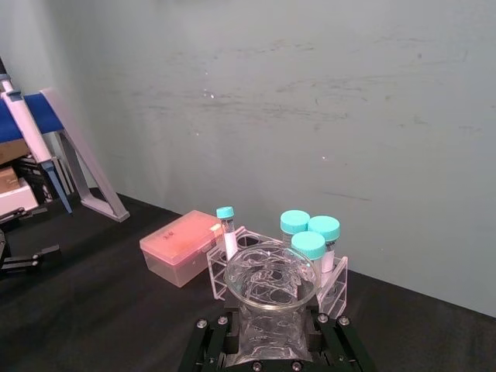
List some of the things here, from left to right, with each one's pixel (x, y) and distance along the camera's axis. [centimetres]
pipette stand: [48, 110], 55.7 cm
pink plastic box: [176, 252], 43.2 cm
tube with teal cap: [225, 214], 38.3 cm
tube with teal cap: [292, 222], 34.3 cm
tube with teal cap: [311, 244], 30.2 cm
tube with teal cap: [328, 227], 32.5 cm

